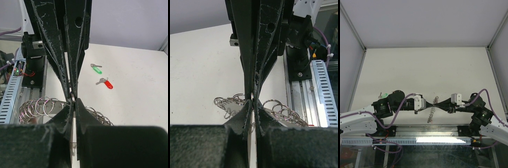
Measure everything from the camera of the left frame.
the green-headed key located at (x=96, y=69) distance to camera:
598 millimeters
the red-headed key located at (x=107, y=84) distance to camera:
544 millimeters
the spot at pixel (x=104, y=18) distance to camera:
734 millimeters
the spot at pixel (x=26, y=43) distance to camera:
401 millimeters
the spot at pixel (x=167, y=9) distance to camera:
747 millimeters
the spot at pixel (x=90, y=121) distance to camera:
85 millimeters
